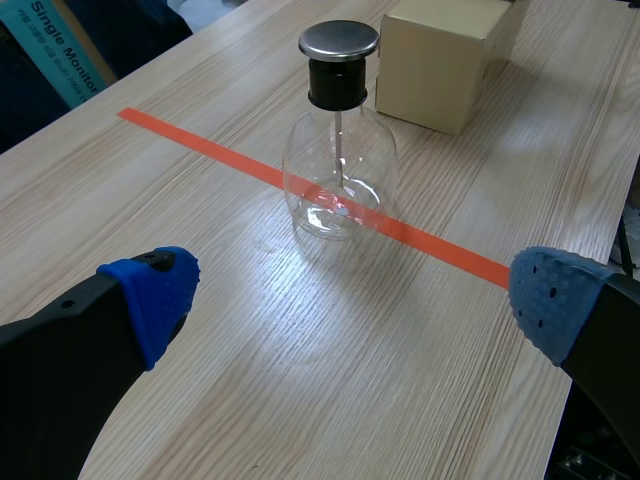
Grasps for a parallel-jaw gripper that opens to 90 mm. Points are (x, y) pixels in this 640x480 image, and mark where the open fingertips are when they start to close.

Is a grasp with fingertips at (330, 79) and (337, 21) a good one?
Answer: No

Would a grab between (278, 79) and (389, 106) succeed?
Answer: Yes

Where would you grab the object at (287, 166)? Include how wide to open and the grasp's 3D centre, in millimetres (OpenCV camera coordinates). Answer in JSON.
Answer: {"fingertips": [[286, 97], [396, 89]], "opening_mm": 71, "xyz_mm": [11, -100, 252]}

